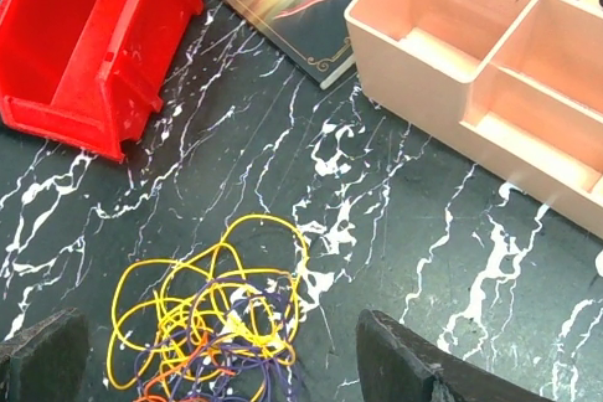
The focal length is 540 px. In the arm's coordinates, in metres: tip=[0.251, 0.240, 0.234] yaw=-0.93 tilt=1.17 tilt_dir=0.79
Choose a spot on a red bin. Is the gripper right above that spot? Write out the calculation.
Red bin: at (93, 11)
Where the gripper would land: (344, 371)
Offset right in the image ≈ -0.200 m
Offset up in the image ≈ 0.317 m
Image right, in the arm's axes = (cos(yaw), sin(yaw)) = (cos(-0.93), sin(-0.93)) = (0.598, -0.802)
Image up, in the arm's axes = (-sin(yaw), cos(yaw)) = (0.802, 0.598)
Move = offset right * image right + offset up * image up = -0.200 * (0.598, -0.802) + 0.317 * (0.802, 0.598) = (0.135, 0.350) m
Target = tip + move = (0.251, 0.240) + (0.135, 0.350) = (0.386, 0.590) m
Distance to move = sqrt(0.135^2 + 0.350^2) = 0.375 m
Lined up (within 0.02 m)? 0.375 >= 0.02, so no
